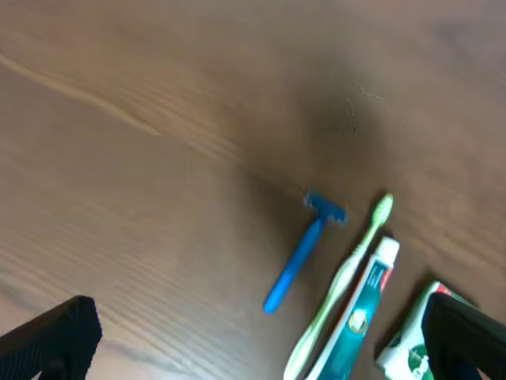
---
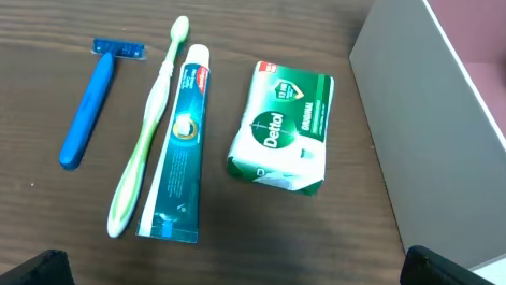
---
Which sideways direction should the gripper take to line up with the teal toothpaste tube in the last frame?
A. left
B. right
A
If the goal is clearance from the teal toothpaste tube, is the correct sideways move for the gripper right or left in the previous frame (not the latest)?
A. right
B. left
B
